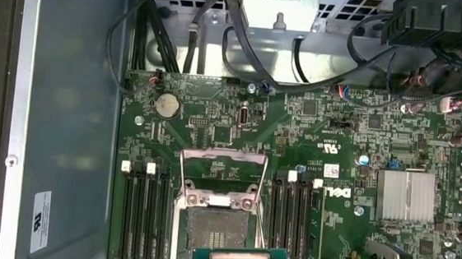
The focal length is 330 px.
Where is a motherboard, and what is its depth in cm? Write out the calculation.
Position in the image: (375, 164)
Endpoints: (113, 197), (461, 221)
Size in the image = sqrt((461 - 113)^2 + (221 - 197)^2) = 349 px
Real size: about 30.3 cm
Distance from the camera = focal length * real size / size in the image = 330 * 30.3 / 349 = 28.7 cm
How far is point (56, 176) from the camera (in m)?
0.181
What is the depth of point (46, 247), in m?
0.176
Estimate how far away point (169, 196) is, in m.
0.279
